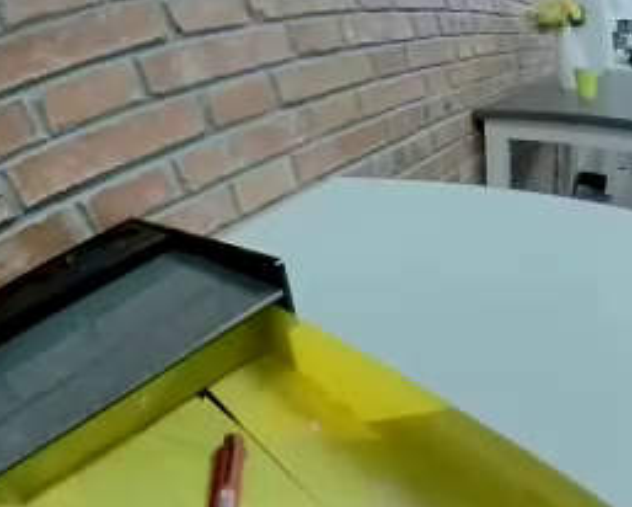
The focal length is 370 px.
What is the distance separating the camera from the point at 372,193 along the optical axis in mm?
513

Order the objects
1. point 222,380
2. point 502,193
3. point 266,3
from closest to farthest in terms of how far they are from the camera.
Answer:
1. point 222,380
2. point 502,193
3. point 266,3

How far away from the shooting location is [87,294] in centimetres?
24.4

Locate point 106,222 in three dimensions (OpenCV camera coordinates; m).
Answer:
(-0.222, -0.041, 0.363)

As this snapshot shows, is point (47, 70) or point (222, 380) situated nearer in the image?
point (222, 380)

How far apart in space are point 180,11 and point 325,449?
0.474m

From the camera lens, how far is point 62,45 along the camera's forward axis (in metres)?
0.305

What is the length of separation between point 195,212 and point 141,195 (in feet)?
0.243

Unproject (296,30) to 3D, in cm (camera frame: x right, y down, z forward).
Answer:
(-1.4, -32.5, 52.9)

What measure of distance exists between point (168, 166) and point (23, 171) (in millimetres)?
163

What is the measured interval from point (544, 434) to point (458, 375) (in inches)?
2.28

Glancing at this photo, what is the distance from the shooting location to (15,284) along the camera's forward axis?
0.881ft

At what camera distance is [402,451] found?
16.0cm

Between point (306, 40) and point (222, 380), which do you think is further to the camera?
point (306, 40)

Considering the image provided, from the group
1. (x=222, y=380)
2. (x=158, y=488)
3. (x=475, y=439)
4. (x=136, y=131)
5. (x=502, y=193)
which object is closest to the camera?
(x=475, y=439)

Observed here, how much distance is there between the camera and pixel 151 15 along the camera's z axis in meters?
0.371

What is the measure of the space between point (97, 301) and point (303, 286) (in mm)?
175

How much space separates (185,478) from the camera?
157mm

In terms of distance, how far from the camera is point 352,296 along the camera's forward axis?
11.99 inches

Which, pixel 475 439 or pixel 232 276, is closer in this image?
pixel 475 439

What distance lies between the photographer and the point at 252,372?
21.8 centimetres

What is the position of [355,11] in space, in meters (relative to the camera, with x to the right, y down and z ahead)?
(0.084, -0.411, 0.618)

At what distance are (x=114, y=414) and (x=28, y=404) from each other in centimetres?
4.7
